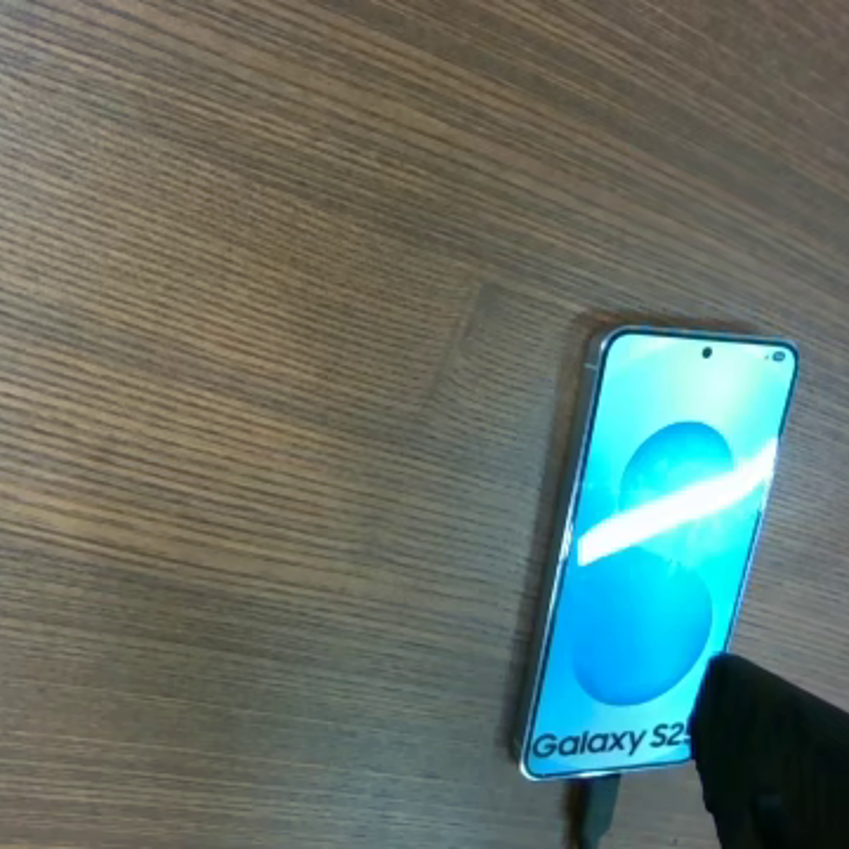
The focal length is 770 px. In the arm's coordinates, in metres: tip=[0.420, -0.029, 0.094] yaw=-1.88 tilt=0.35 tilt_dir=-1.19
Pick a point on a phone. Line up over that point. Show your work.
Phone: pixel (692, 387)
Going straight down, the gripper lands at: (212, 462)
Gap right in the image ≈ 0.138 m
Gap up in the image ≈ 0.015 m
Image right, in the arm's axes = (cos(yaw), sin(yaw)) = (cos(-1.88), sin(-1.88)) = (-0.304, -0.953)
Image up, in the arm's axes = (-sin(yaw), cos(yaw)) = (0.953, -0.304)
Move = gap right × image right + gap up × image up = 0.138 × (-0.304, -0.953) + 0.015 × (0.953, -0.304) = (-0.028, -0.136) m
Goal = tip + move = (0.420, -0.029) + (-0.028, -0.136) = (0.392, -0.165) m
Length of the move = √((-0.028)² + (-0.136)²) = 0.139 m
Lined up before moving (within 0.02 m)? 0.139 ≥ 0.02, so no
